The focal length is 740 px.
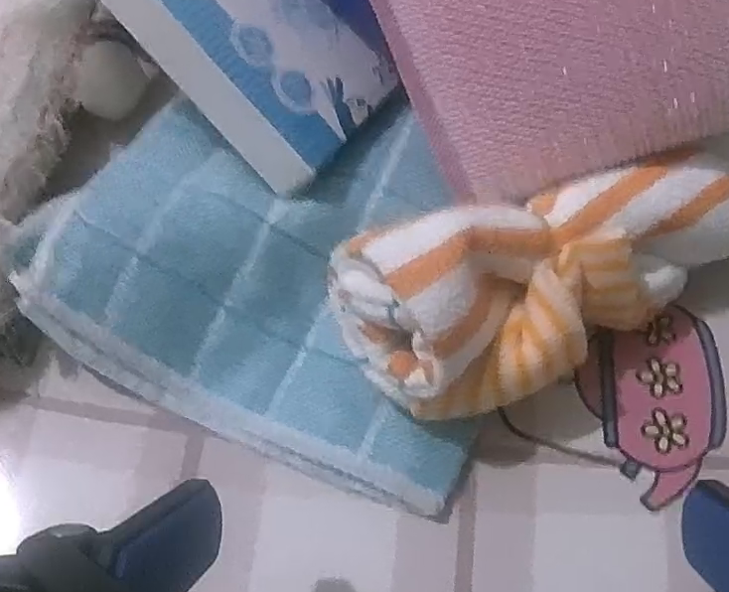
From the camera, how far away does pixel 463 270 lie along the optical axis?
171mm

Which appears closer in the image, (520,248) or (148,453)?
(520,248)

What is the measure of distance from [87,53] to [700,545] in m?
0.252

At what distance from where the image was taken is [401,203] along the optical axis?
0.744ft

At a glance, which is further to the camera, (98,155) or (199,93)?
(98,155)

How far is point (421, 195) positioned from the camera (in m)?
0.229

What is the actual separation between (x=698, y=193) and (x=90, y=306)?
177 mm

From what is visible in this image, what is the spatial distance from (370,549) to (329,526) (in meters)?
0.013

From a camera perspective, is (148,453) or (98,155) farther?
(98,155)

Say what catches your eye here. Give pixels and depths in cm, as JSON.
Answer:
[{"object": "knotted orange-and-white striped towel", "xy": [525, 284], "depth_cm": 18.6}]

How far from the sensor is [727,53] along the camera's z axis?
184 mm

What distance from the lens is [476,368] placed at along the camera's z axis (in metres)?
0.182

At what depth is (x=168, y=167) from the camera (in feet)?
0.743

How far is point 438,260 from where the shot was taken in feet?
0.553

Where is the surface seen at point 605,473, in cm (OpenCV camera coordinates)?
(6.6, 5.0, 19.5)

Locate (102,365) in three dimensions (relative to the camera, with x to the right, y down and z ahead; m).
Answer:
(-0.077, 0.020, 0.208)

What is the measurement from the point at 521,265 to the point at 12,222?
15.7cm

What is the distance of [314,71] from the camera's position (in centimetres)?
22.5
